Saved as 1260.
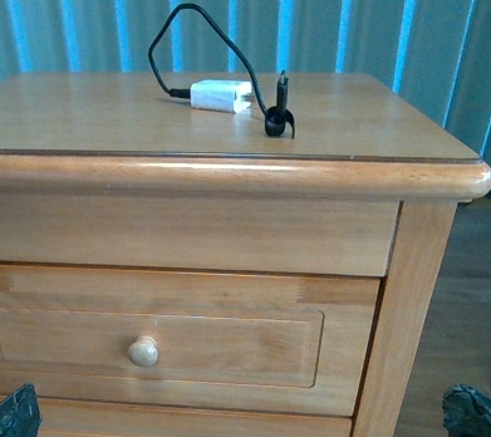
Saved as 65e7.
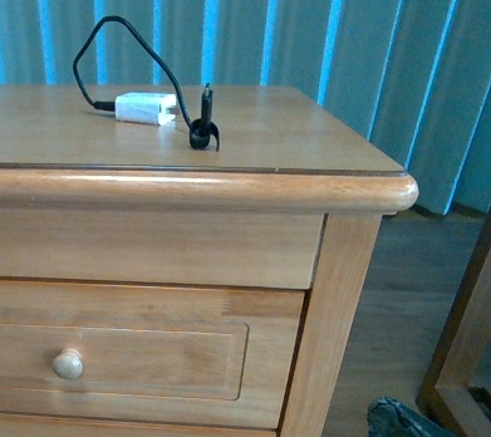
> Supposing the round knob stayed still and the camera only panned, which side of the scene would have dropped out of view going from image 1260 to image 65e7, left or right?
left
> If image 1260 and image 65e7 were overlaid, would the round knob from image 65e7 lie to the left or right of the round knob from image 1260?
left
